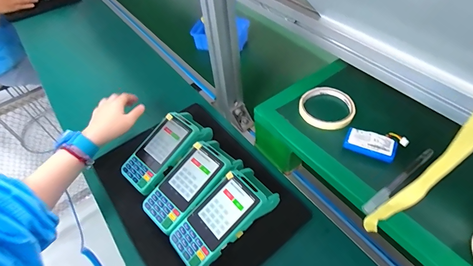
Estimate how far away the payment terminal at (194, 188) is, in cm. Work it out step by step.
Edges: (149, 217), (223, 151)
True span parallel to the image plane ≈ 16.7 cm
Span in the image = √((223 − 149)² + (217 − 151)²) = 99 px
Focal length ≈ 280 px
Distance from the camera = focal length × true span / span in the image = 280 × 16.7 / 99 = 47.2 cm
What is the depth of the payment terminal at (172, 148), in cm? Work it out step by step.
Edges: (128, 181), (196, 122)
True span parallel to the image plane ≈ 16.6 cm
Span in the image = √((196 − 128)² + (181 − 122)²) = 90 px
Distance from the camera = focal length × true span / span in the image = 280 × 16.6 / 90 = 51.6 cm
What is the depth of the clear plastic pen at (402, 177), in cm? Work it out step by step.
Edges: (363, 212), (433, 151)
True span parallel to the image plane ≈ 12.4 cm
Span in the image = √((433 − 363)² + (212 − 151)²) = 93 px
Distance from the camera = focal length × true span / span in the image = 280 × 12.4 / 93 = 37.3 cm
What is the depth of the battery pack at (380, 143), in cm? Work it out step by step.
Edges: (349, 128), (405, 147)
True span parallel to the image plane ≈ 8.5 cm
Span in the image = √((405 − 349)² + (147 − 128)²) = 59 px
Distance from the camera = focal length × true span / span in the image = 280 × 8.5 / 59 = 40.3 cm
